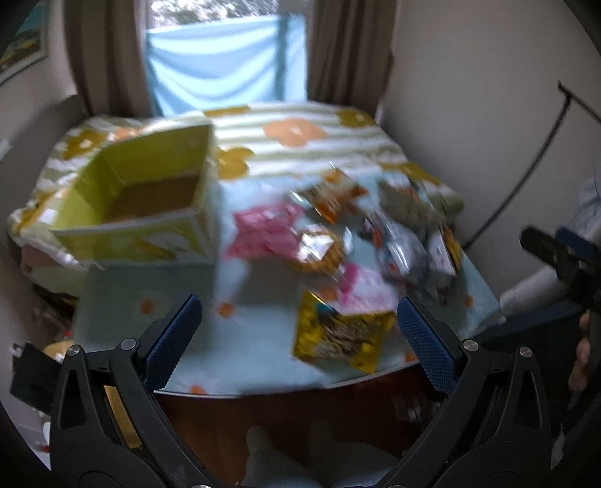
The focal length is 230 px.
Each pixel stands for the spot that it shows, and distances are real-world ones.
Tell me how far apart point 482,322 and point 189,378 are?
16.82 inches

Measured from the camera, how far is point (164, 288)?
291 millimetres

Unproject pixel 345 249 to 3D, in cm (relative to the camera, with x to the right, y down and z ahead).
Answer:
(7.0, 3.0, 35.9)

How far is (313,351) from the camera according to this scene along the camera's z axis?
230mm

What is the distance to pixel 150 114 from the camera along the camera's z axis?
3.954 ft

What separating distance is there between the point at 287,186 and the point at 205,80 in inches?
51.55

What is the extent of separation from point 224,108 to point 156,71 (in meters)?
0.664

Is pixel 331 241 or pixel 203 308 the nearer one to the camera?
pixel 203 308

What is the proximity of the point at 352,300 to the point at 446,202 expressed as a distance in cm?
55.0

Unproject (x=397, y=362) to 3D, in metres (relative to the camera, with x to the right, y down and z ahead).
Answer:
(0.122, 0.166, 0.239)

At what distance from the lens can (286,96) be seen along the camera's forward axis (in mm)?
1415

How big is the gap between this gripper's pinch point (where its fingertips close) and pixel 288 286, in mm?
189

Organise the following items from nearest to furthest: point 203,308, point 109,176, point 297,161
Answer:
point 203,308 → point 109,176 → point 297,161

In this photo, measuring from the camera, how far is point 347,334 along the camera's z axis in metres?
0.228

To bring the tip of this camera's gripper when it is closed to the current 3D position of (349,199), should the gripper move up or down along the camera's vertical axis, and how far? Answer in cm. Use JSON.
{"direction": "up", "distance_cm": 8.8}

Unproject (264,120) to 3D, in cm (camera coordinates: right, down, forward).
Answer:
(-17.7, -53.5, 102.5)

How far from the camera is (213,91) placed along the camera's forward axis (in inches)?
50.01

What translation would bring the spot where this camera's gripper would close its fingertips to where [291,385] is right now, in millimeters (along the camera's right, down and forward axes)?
(-10, 145, 94)

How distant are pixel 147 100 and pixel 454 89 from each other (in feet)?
5.769

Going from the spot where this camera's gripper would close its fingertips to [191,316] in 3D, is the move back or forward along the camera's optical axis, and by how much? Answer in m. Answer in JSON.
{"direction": "back", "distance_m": 0.034}

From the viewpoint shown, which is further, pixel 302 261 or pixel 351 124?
pixel 351 124

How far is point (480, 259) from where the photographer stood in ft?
2.274

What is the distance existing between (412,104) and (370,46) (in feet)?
1.523

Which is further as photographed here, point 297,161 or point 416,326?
point 297,161

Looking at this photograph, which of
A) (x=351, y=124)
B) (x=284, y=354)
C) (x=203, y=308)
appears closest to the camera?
(x=284, y=354)

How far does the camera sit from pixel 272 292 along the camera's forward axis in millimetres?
305

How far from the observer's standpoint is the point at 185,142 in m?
0.381
